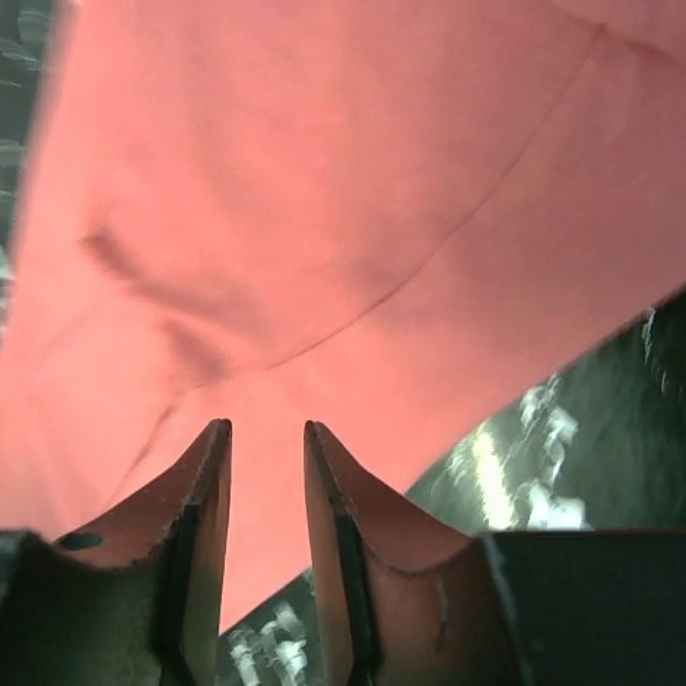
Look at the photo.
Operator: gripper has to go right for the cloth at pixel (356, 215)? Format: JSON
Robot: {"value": true}
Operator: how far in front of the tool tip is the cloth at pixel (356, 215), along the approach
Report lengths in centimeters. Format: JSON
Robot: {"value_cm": 8.3}
